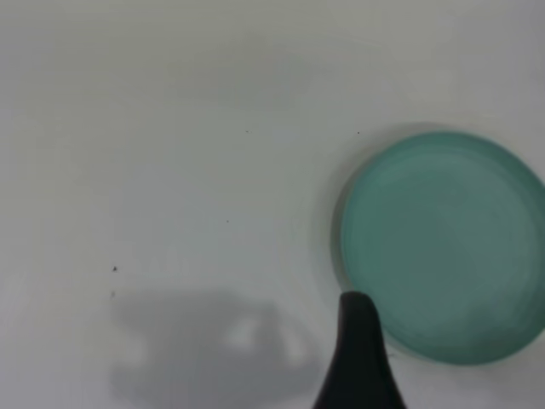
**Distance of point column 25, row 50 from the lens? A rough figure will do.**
18 inches

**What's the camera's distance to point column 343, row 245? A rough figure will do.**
17 inches

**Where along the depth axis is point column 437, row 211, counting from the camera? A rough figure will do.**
19 inches

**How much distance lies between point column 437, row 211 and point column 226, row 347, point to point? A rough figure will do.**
9 inches

